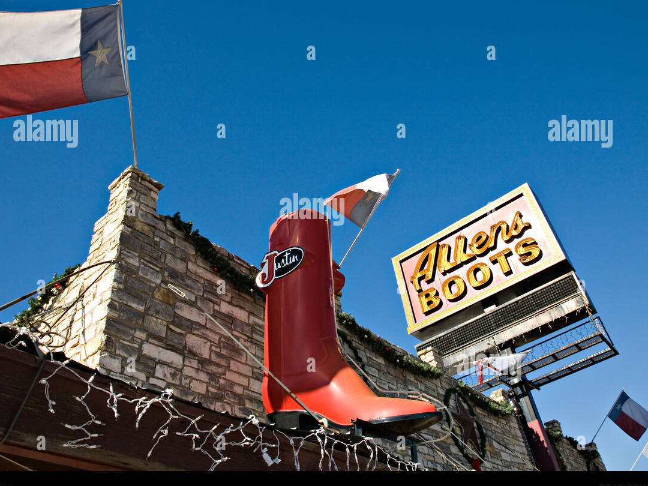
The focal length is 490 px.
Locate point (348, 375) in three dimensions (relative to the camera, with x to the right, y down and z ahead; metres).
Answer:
(0.22, 1.16, 4.34)

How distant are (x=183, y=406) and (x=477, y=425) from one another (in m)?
7.29

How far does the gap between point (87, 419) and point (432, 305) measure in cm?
1463

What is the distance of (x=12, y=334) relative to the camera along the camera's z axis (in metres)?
2.21

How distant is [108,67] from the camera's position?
4814mm

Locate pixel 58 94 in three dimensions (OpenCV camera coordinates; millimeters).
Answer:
(-2454, -1371, 4493)

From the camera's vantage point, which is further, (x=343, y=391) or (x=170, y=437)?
(x=343, y=391)

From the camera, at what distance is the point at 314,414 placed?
13.2 feet

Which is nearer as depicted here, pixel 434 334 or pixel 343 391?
pixel 343 391

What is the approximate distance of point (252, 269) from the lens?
6358 mm

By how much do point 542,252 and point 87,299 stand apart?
1261 centimetres

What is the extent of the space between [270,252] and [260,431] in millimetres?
2352

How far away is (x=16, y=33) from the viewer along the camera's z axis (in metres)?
4.41

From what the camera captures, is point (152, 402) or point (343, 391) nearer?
point (152, 402)

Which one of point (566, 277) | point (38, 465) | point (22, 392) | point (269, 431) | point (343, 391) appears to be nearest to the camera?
point (22, 392)

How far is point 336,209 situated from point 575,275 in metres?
9.68

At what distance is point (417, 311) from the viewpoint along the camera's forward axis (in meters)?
16.5

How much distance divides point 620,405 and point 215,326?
457 inches

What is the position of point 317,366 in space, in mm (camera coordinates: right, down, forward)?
(-61, 1087, 4344)

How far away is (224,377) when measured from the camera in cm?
505

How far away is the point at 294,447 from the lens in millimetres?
3292

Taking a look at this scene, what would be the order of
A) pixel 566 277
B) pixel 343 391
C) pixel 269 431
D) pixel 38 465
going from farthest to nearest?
pixel 566 277, pixel 343 391, pixel 269 431, pixel 38 465
